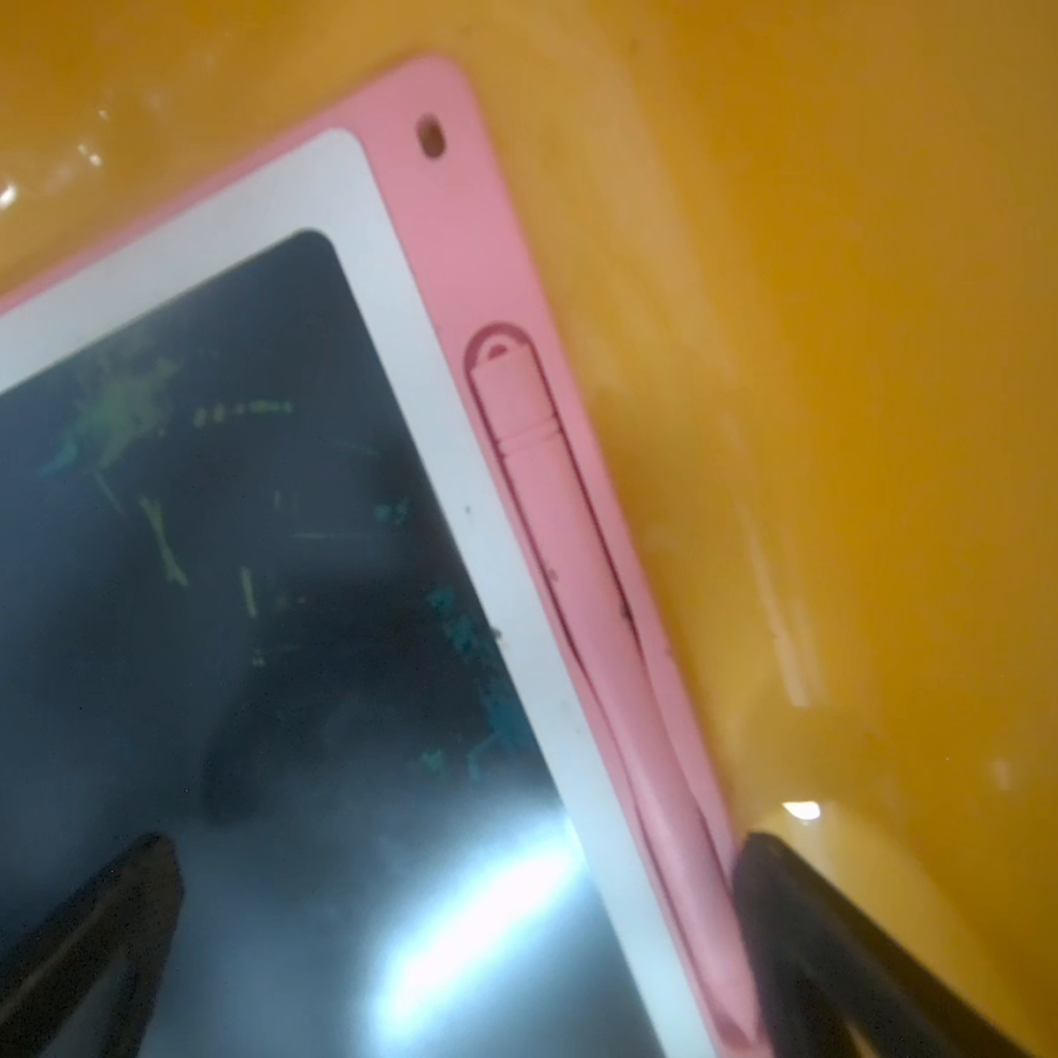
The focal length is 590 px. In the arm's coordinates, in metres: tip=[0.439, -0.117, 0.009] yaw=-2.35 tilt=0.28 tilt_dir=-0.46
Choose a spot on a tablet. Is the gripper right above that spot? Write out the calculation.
Tablet: at (197, 563)
Where the gripper would land: (472, 857)
Error right in the picture ≈ -0.043 m
Error up in the picture ≈ 0.046 m
Picture right, in the arm's axes = (cos(yaw), sin(yaw)) = (cos(-2.35), sin(-2.35)) = (-0.703, -0.711)
Picture up, in the arm's axes = (-sin(yaw), cos(yaw)) = (0.711, -0.703)
Move = error right × picture right + error up × picture up = -0.043 × (-0.703, -0.711) + 0.046 × (0.711, -0.703) = (0.063, -0.002) m
Goal = tip + move = (0.439, -0.117) + (0.063, -0.002) = (0.502, -0.119) m
Distance to move = √(0.063² + (-0.002)²) = 0.063 m
Lined up (within 0.02 m)? 0.063 ≥ 0.02, so no
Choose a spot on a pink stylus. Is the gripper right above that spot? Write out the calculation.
Pink stylus: at (520, 416)
Where the gripper would land: (472, 857)
Error right in the picture ≈ 0.007 m
Error up in the picture ≈ 0.067 m
Picture right, in the arm's axes = (cos(yaw), sin(yaw)) = (cos(-2.35), sin(-2.35)) = (-0.703, -0.711)
Picture up, in the arm's axes = (-sin(yaw), cos(yaw)) = (0.711, -0.703)
Move = error right × picture right + error up × picture up = 0.007 × (-0.703, -0.711) + 0.067 × (0.711, -0.703) = (0.043, -0.052) m
Goal = tip + move = (0.439, -0.117) + (0.043, -0.052) = (0.482, -0.169) m
Distance to move = √(0.043² + (-0.052)²) = 0.067 m
Lined up (within 0.02 m)? 0.067 ≥ 0.02, so no
